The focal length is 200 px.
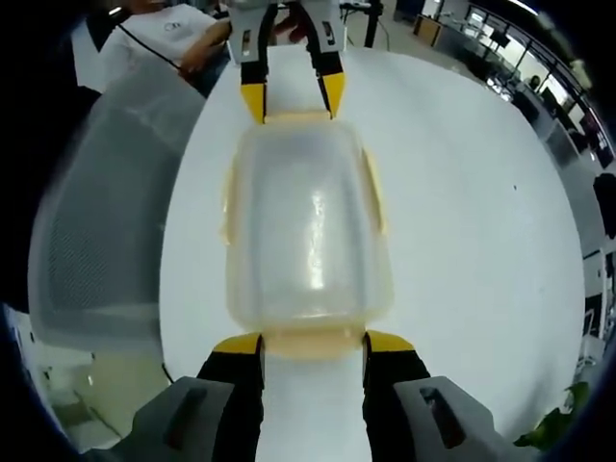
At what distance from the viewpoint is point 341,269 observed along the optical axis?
19.6 centimetres

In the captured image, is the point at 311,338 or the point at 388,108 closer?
the point at 311,338

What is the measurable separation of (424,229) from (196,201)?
27.6cm

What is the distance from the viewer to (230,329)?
180 millimetres

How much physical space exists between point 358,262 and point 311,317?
0.232 ft

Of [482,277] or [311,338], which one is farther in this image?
[482,277]

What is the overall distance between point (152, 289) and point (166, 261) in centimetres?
4.8

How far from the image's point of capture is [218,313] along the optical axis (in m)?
0.184

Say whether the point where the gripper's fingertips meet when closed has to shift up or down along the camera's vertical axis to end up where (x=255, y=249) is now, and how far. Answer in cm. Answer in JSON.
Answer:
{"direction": "up", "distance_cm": 4.3}

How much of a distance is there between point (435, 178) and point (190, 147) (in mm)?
361

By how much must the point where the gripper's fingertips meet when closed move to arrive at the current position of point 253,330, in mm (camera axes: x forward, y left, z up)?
(51, 68, -36)

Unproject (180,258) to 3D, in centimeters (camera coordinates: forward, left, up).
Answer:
(20.1, 15.2, -2.5)

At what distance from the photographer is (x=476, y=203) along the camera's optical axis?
0.225 metres

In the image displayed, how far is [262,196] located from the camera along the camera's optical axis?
22.1 cm

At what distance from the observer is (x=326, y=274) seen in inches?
7.64

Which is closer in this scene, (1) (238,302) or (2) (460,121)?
(1) (238,302)

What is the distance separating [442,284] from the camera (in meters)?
0.192

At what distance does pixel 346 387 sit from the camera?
0.530ft

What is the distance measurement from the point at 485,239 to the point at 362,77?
37.0 centimetres

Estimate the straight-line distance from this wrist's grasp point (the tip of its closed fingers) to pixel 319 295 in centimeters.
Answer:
6.0

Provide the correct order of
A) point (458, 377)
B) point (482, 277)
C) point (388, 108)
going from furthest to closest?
point (388, 108) → point (482, 277) → point (458, 377)

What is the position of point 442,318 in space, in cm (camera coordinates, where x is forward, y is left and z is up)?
(18.1, -14.6, -9.0)

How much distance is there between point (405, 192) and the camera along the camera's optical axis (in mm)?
226

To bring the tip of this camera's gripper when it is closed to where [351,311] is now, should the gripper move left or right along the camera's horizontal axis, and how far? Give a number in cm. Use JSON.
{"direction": "right", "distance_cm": 2.7}

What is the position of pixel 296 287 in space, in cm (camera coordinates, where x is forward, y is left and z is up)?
(19.0, 1.4, -4.8)

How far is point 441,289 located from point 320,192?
0.175 m

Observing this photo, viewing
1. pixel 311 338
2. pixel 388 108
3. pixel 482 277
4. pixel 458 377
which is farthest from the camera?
pixel 388 108
